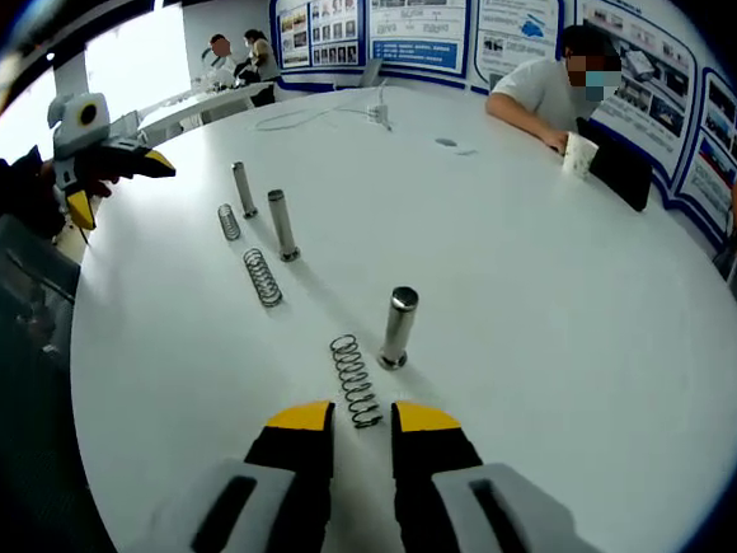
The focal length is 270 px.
[request] Which is at less depth: the point at (267, 143) or the point at (425, 212)?
[reply] The point at (425, 212) is closer.
[request] Is it the case that the point at (164, 162) is closer to the camera than the point at (230, 329)? Return a boolean.
[reply] False
[request] Can you tell how far the point at (212, 85) is from the camera?
[reply] Maybe 219.5 cm.
[request] From this vantage point, how far off is the point at (137, 317)?
[reply] Roughly 16.0 cm.
[request] What's the distance to the point at (177, 403) from the camera position?
[reply] The depth is 12.0 cm.
[request] If you measured straight from the point at (212, 85) to the point at (137, 317) with a ruler, what would you get?
[reply] I'd say 351.4 cm.
